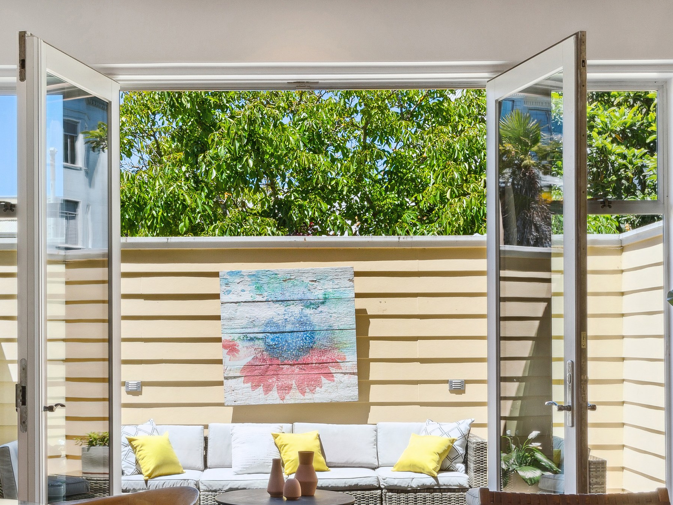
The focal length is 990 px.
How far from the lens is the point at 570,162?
398cm

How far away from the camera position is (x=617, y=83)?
4.82 metres

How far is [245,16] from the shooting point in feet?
14.7

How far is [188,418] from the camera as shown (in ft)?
23.9

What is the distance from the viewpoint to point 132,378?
287 inches

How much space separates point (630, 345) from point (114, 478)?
2.63 m

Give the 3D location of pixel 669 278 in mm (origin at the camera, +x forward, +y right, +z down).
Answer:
(4716, 1537, 126)

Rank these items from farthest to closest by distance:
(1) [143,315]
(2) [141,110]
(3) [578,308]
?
(2) [141,110], (1) [143,315], (3) [578,308]

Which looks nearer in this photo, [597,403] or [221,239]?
[597,403]

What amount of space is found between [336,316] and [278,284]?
492 mm

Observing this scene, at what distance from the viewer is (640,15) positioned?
4595 mm

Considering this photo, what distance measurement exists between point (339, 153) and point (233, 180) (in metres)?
1.03

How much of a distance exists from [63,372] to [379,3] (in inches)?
83.6

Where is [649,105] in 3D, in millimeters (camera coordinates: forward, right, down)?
(4830, 1460, -679)

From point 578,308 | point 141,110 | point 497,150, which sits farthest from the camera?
point 141,110

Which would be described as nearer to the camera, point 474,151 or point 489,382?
point 489,382

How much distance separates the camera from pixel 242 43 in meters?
4.47

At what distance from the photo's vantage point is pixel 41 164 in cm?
381

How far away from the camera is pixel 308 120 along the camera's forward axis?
31.0 feet

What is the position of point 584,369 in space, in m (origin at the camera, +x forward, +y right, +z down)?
(3.82, 0.94, 0.45)

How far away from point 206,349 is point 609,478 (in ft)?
11.0

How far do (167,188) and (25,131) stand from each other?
5.43 meters

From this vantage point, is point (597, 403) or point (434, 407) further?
point (434, 407)
